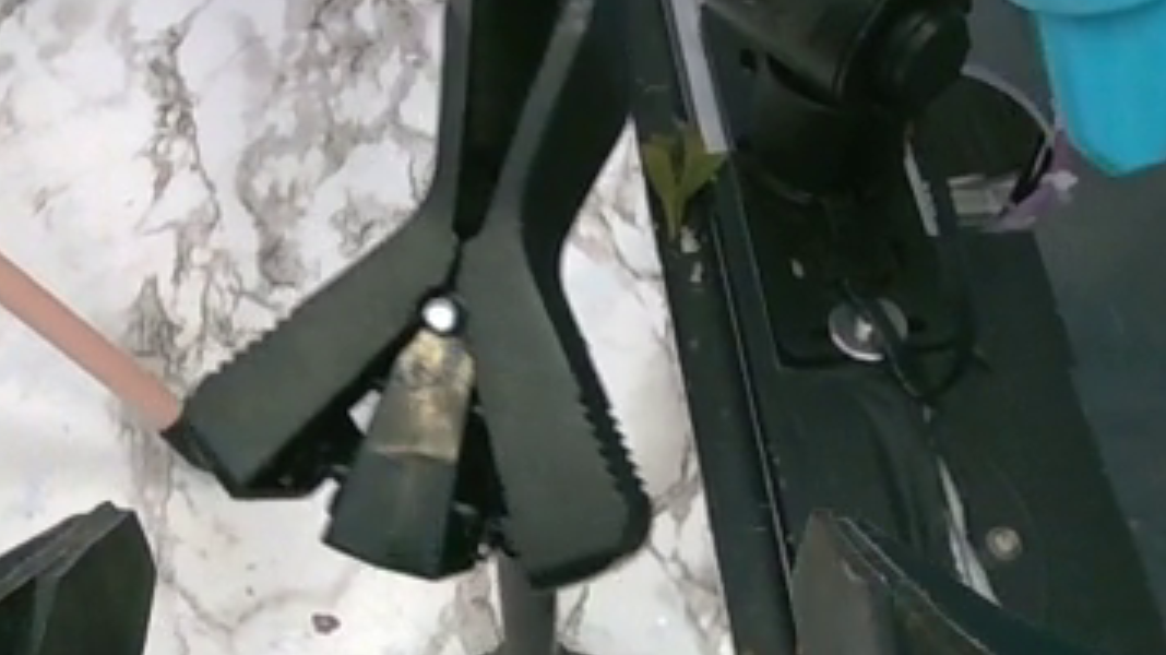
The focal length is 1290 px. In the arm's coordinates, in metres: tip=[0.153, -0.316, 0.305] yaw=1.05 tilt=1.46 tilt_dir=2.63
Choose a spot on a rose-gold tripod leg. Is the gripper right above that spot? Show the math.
Rose-gold tripod leg: pixel (27, 293)
Spot straight below the gripper: (470, 551)
Gap right in the image ~ -0.168 m
Gap up in the image ~ 0.195 m
Image right, in the arm's axes = (cos(yaw), sin(yaw)) = (cos(1.05), sin(1.05)) = (0.498, 0.867)
Image up, in the arm's axes = (-sin(yaw), cos(yaw)) = (-0.867, 0.498)
Move = gap right * image right + gap up * image up = -0.168 * (0.498, 0.867) + 0.195 * (-0.867, 0.498) = (-0.253, -0.049) m
Target = tip + move = (0.153, -0.316) + (-0.253, -0.049) = (-0.100, -0.365) m
Distance to move = sqrt((-0.253)**2 + (-0.049)**2) = 0.258 m
Lined up (within 0.02 m)? 0.258 >= 0.02, so no
